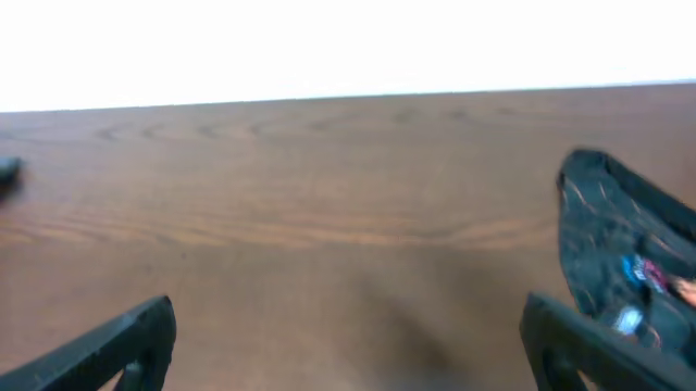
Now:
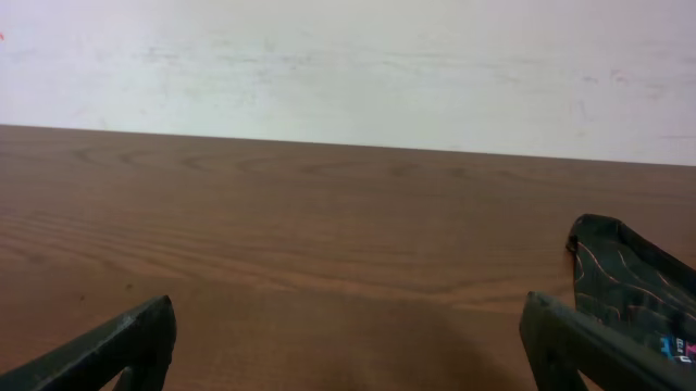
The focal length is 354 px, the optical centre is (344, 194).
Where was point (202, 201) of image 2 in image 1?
[226, 170]
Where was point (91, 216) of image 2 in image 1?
[135, 195]
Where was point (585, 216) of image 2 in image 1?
[576, 152]
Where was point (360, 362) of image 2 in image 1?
[378, 299]
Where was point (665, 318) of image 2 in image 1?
[632, 242]
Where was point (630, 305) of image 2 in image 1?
[604, 233]
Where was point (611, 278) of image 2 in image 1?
[591, 209]
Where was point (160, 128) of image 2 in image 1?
[171, 98]
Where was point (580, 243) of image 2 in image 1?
[567, 179]
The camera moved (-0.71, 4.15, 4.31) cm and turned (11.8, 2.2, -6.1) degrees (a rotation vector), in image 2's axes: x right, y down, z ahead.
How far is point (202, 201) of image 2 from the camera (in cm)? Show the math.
Match in image 1: (226, 170)
Lens distortion: small
Without the rotation = (226, 170) rotated by (-11.8, -2.2, 6.1) degrees = (210, 230)
Shift in y = 230 - 201 = 29 px
Pixels from centre = 230 - 194 = 36 px
Depth = (focal length * move down - pixels from centre * move ahead) / shift = (354 * 4.15 - 36 * 4.31) / 29 = (1469.1 - 155.16) / 29 = 1313.94 / 29 = 45.3 cm
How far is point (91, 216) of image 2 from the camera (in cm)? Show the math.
Match in image 1: (135, 195)
Lens distortion: small
Without the rotation = (135, 195) rotated by (-11.8, -2.2, 6.1) degrees = (110, 246)
Shift in y = 246 - 216 = 30 px
Pixels from centre = 246 - 194 = 52 px
Depth = (focal length * move down - pixels from centre * move ahead) / shift = (354 * 4.15 - 52 * 4.31) / 30 = (1469.1 - 224.12) / 30 = 1244.98 / 30 = 41.5 cm
